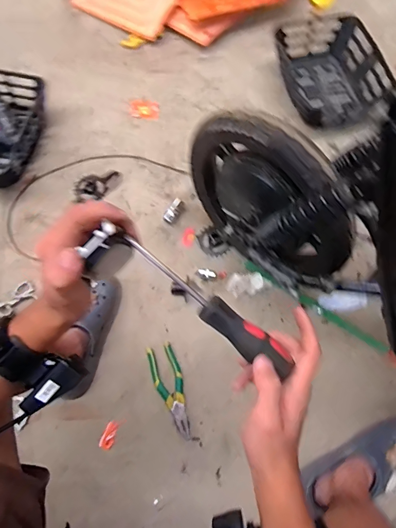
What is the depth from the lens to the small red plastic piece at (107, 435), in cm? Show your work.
Edges: (115, 421), (103, 449)
True size parallel to the image plane ≈ 6.3 cm
Size in the image = √((115 - 103)² + (449 - 421)²) = 30 px
Focal length ≈ 400 px
Depth = focal length · true size / size in the image = 400 · 6.3 / 30 = 84.0 cm
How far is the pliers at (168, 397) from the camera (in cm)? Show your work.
Edges: (164, 344), (188, 439)
True size parallel to the image plane ≈ 21.0 cm
Size in the image = √((188 - 164)² + (439 - 344)²) = 98 px
Depth = focal length · true size / size in the image = 400 · 21.0 / 98 = 85.7 cm
